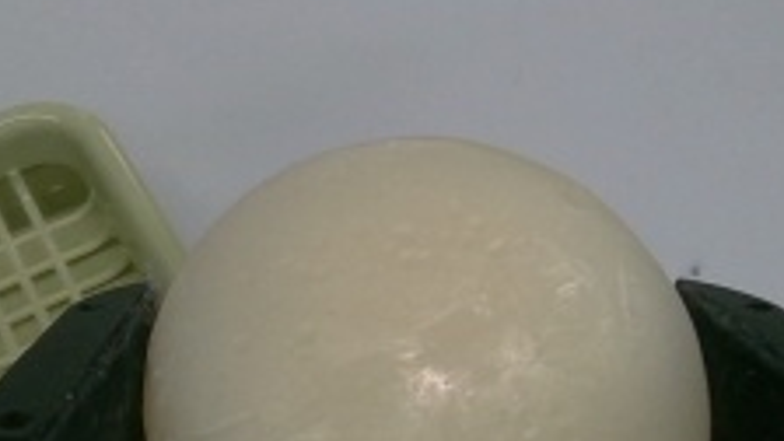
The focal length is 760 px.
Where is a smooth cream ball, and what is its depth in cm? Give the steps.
Location: (425, 383)
Edges: (148, 416), (705, 416)
Size in pixels = 705 - 148 = 557 px
Physical size: about 5.9 cm
Distance from the camera = focal length * physical size / size in pixels = 760 * 5.9 / 557 = 8.1 cm
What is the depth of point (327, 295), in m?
0.079
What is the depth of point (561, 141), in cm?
23.4
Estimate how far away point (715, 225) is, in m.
0.222
